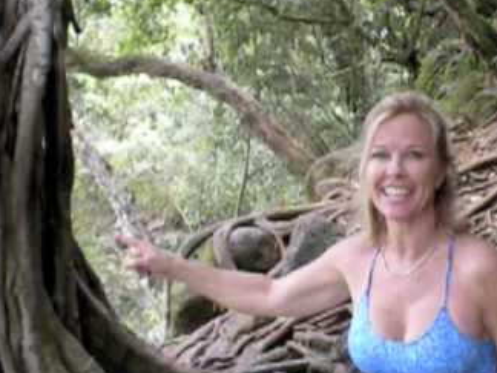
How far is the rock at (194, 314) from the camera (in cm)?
566.0
